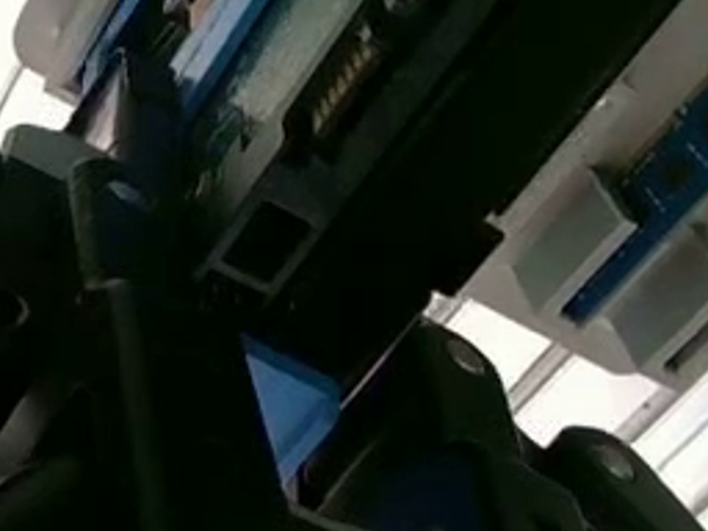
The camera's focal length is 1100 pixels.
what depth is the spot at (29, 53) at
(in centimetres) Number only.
26.2
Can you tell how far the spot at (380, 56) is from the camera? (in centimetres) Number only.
10.6
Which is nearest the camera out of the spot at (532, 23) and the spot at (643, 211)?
spot at (532, 23)
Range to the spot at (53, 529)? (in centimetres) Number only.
7.7
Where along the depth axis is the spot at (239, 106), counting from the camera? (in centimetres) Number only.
12.6
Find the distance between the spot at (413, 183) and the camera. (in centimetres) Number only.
10.9
